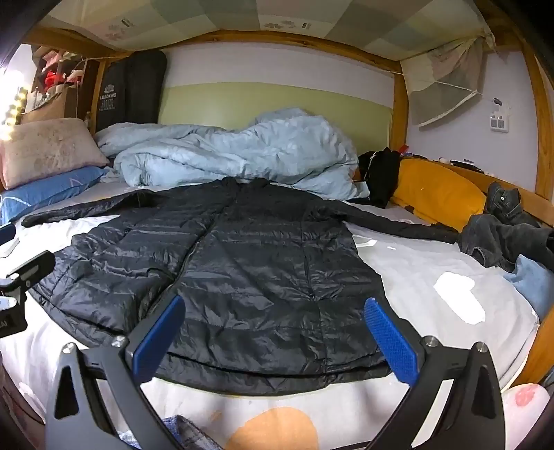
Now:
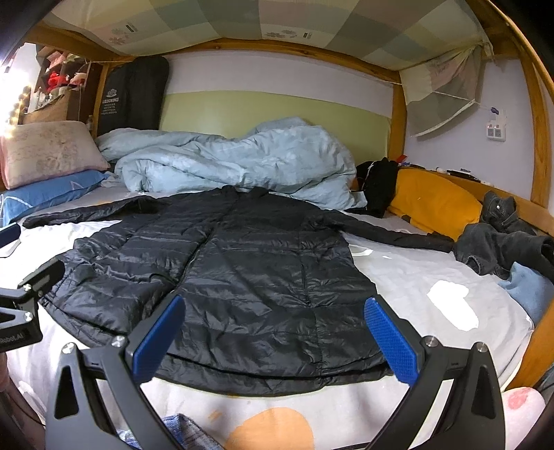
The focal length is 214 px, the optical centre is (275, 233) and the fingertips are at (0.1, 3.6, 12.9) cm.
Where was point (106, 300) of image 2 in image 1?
[102, 297]
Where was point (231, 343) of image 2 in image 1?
[231, 340]
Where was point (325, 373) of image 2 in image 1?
[330, 370]
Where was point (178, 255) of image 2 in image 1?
[176, 248]
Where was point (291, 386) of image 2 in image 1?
[294, 385]
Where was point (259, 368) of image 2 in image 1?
[260, 366]
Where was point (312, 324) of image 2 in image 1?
[316, 318]
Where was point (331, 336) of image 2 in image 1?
[337, 331]
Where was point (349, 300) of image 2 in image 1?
[355, 292]
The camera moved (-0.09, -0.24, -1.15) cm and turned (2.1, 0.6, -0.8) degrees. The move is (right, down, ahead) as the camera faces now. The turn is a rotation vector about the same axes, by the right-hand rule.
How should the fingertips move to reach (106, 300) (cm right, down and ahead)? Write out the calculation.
Same point in image 1: (102, 297)
Lens distortion: too large to triangulate
Depth by eye ≈ 17.5 cm
Right of the camera ≈ -19.2 cm
Down from the camera ≈ 7.6 cm
From the fingertips = (right, down, depth) − fingertips = (-19.2, 7.6, 17.5) − (0.1, 3.6, 12.9) = (-19.3, 4.0, 4.6) cm
Between the fingers? no
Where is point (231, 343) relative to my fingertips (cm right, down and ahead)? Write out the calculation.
Same point in image 1: (231, 340)
Lens distortion: too large to triangulate
Depth by eye ≈ 17.6 cm
Right of the camera ≈ -4.1 cm
Down from the camera ≈ 10.2 cm
From the fingertips = (right, down, depth) − fingertips = (-4.1, 10.2, 17.6) − (0.1, 3.6, 12.9) = (-4.2, 6.6, 4.7) cm
Between the fingers? no
